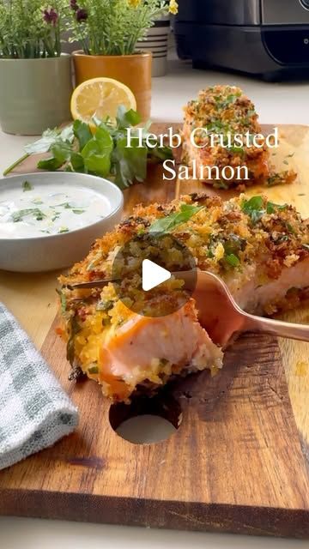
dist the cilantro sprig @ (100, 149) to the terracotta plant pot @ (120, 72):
7.8 inches
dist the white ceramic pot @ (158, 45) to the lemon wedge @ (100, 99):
15.0 inches
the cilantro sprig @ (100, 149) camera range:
34.2 inches
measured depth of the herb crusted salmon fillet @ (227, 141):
35.8 inches
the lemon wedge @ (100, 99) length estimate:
2.5 inches
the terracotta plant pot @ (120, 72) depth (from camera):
40.9 inches
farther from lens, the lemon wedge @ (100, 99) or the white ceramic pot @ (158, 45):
The white ceramic pot
